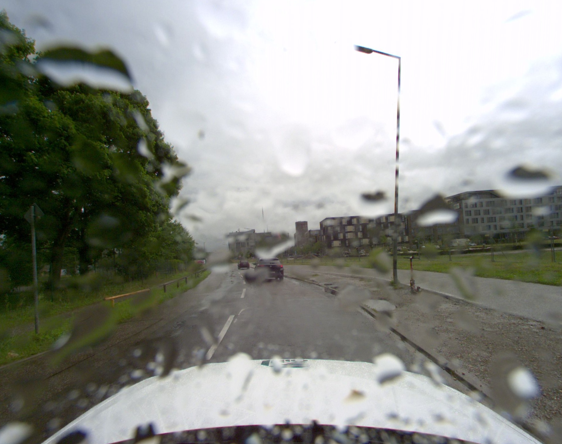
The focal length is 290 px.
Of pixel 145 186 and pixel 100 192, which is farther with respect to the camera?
pixel 145 186

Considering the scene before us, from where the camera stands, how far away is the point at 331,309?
762cm

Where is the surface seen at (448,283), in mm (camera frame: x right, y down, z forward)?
(6083, 2216, 10236)

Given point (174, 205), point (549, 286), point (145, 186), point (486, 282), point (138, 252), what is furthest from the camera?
point (138, 252)

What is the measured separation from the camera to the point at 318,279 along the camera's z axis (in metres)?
18.1

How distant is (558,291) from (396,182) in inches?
224

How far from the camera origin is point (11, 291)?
2208cm

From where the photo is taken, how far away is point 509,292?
751 centimetres

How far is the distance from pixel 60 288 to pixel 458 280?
21.9 meters

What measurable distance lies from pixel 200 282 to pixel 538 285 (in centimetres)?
1891

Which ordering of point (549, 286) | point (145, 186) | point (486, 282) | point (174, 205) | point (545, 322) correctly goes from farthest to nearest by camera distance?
point (174, 205) > point (145, 186) > point (486, 282) > point (549, 286) > point (545, 322)

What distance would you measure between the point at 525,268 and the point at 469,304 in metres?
6.60

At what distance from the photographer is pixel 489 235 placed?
17.7 m

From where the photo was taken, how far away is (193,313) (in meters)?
8.09

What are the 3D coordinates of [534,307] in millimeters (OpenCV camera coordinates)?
(5357, 1791, 5878)

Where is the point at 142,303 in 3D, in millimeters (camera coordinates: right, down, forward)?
(-4945, 2855, 9870)

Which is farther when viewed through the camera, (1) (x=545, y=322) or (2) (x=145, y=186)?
(2) (x=145, y=186)

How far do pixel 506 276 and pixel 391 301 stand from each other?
4.98 metres

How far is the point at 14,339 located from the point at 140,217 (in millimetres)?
8338

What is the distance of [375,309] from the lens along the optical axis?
7.40 metres

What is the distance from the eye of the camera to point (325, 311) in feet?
24.7

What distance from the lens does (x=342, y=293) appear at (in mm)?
10554

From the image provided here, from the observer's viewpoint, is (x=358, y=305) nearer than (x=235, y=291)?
Yes
